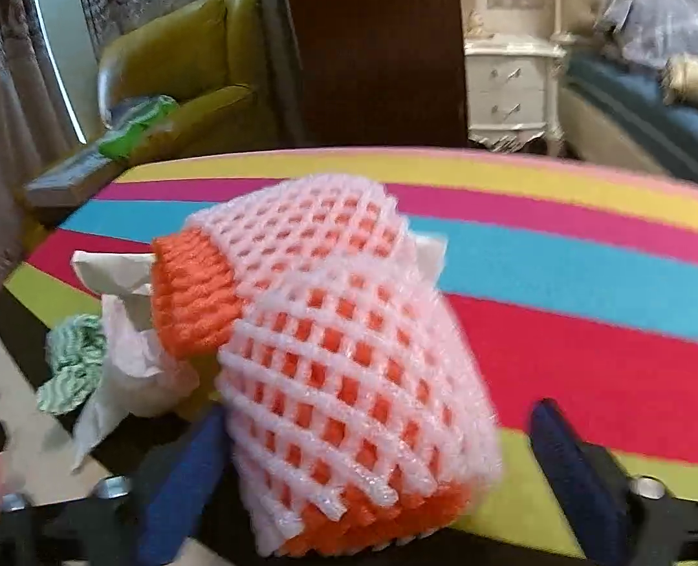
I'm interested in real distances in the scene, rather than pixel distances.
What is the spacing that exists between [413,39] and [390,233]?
55.0 cm

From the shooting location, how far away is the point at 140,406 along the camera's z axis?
0.150m

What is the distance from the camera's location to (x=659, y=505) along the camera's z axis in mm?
53

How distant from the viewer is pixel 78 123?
142.2cm

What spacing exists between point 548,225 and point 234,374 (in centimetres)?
19.9

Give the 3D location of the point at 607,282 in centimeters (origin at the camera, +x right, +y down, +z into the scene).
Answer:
(13.4, -0.2, 17.6)

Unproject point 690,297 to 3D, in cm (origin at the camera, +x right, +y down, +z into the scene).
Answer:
(17.9, 0.6, 15.4)

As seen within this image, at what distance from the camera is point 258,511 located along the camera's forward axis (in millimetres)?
99

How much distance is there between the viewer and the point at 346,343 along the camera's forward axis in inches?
3.87

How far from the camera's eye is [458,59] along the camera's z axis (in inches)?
21.90

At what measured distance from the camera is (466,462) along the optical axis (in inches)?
3.51

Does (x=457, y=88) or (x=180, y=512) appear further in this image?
(x=457, y=88)

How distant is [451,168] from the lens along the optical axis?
292 millimetres

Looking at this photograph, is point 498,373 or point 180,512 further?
point 498,373

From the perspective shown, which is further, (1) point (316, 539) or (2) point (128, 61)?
(2) point (128, 61)

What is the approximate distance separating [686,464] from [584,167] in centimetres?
23.7

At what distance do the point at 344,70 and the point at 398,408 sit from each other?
2.082 feet

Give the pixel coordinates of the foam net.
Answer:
(352, 391)
